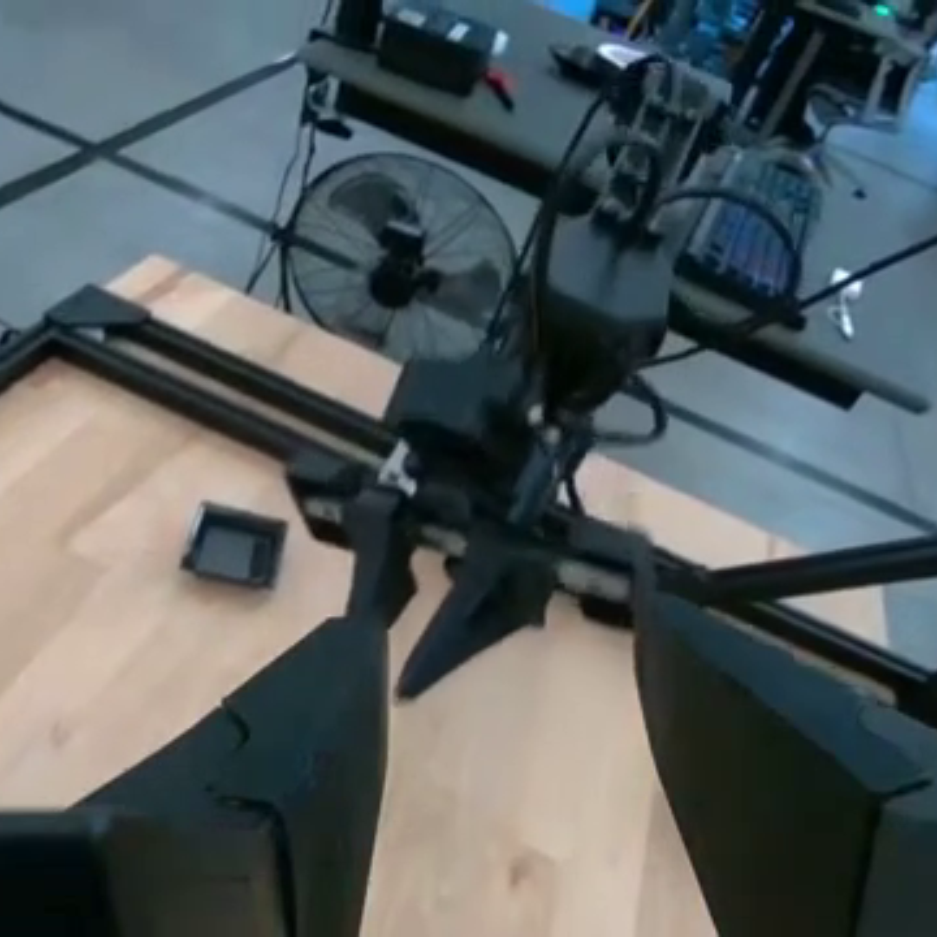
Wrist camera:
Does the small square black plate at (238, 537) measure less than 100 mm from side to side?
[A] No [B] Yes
B
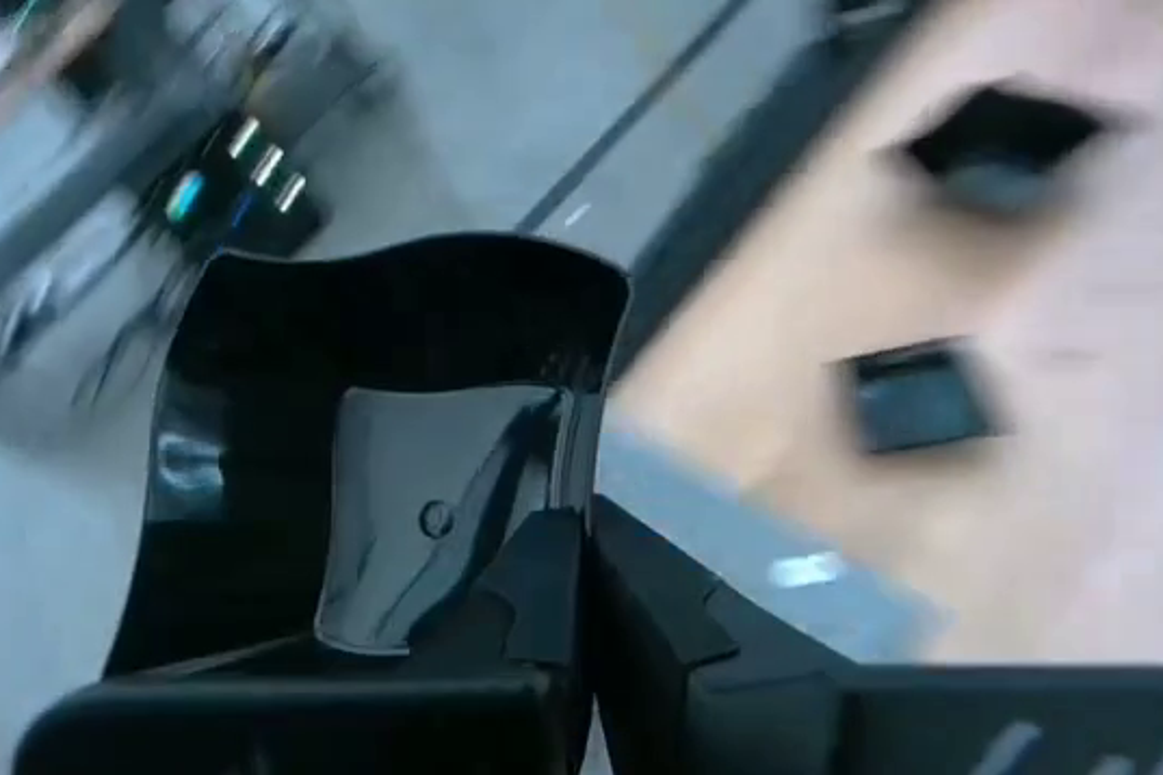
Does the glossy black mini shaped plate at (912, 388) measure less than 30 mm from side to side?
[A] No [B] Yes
A
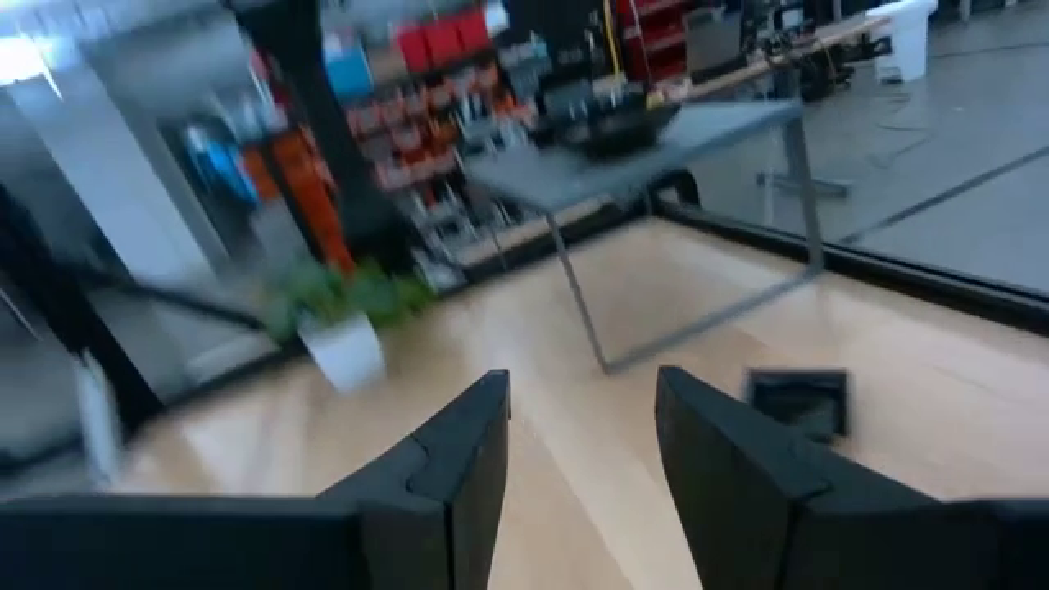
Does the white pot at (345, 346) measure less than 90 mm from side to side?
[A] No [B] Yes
B
